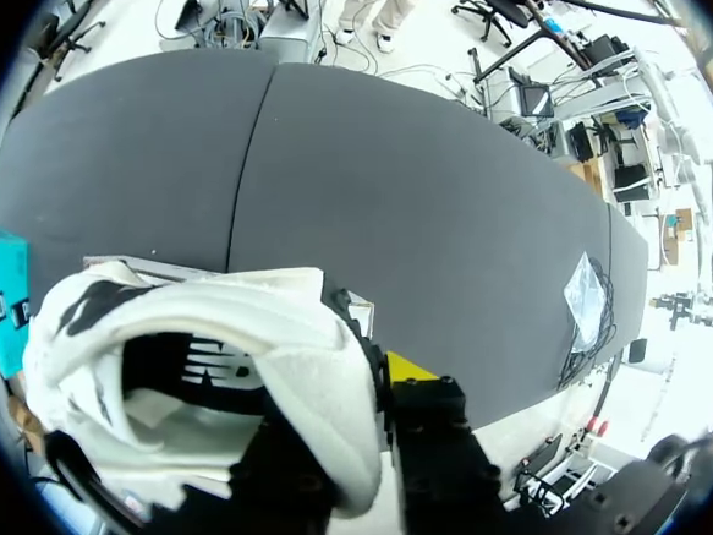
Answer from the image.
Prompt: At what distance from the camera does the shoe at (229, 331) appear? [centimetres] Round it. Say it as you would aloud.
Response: seven centimetres

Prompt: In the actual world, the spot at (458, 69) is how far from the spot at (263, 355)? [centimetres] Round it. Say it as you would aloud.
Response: one hundred ninety-eight centimetres

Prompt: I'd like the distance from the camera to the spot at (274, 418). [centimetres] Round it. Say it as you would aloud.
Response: seven centimetres

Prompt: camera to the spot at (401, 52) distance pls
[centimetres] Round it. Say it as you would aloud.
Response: one hundred eighteen centimetres

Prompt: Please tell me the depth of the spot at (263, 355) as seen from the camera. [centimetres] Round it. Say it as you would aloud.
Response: seven centimetres

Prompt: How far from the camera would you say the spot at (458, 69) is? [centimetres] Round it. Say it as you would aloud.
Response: one hundred twenty-eight centimetres

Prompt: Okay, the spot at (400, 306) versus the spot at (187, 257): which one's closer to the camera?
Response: the spot at (187, 257)

